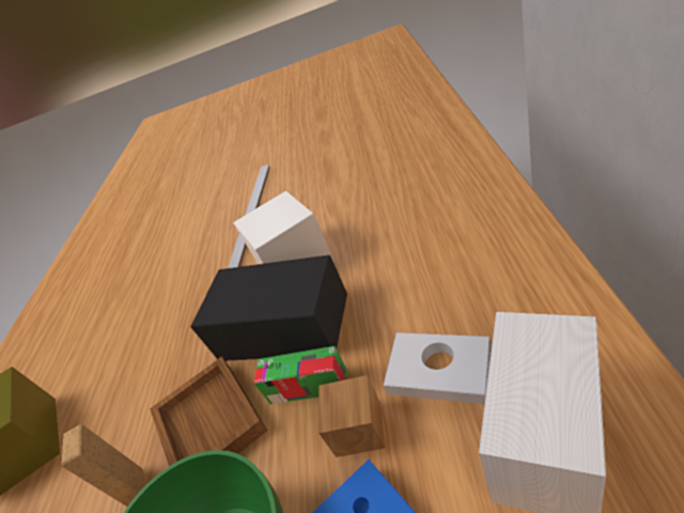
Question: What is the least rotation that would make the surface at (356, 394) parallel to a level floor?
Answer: about 0°

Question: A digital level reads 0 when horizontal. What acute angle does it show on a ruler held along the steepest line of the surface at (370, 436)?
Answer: about 90°

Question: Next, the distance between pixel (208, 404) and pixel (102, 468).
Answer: about 76 mm

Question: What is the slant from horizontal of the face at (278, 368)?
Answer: about 0°

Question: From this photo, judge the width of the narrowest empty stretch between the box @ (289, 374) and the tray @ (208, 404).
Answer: about 10 mm

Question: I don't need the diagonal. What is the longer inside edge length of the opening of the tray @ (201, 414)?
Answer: about 60 mm

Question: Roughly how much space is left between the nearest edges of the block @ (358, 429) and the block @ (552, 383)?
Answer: about 61 mm

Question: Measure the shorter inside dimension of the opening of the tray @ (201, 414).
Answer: about 50 mm

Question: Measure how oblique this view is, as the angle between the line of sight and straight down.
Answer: about 51°

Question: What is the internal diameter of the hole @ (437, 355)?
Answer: about 20 mm

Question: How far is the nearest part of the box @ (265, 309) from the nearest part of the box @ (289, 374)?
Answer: about 13 mm

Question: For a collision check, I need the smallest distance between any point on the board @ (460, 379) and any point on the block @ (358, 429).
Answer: about 7 mm

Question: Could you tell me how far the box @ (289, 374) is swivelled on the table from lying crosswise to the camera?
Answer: about 2°

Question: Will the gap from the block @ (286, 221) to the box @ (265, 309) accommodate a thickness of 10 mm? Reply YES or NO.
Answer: NO

